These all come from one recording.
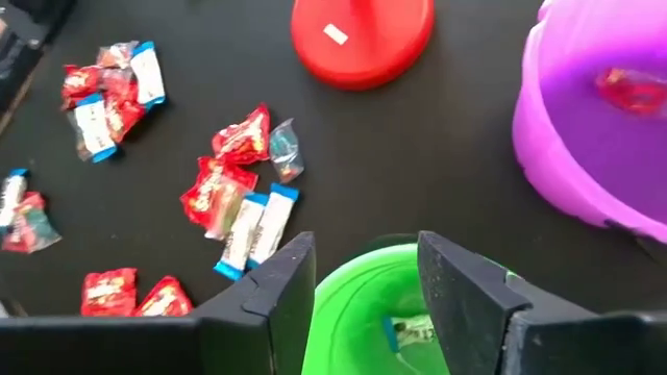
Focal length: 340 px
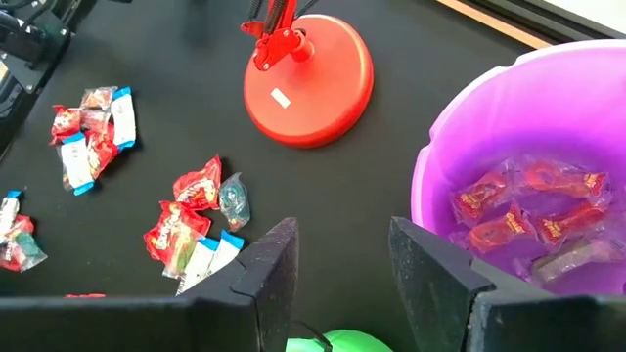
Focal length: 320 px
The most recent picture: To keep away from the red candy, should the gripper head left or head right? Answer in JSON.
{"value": "left"}
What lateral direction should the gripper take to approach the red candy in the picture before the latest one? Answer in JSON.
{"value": "left"}
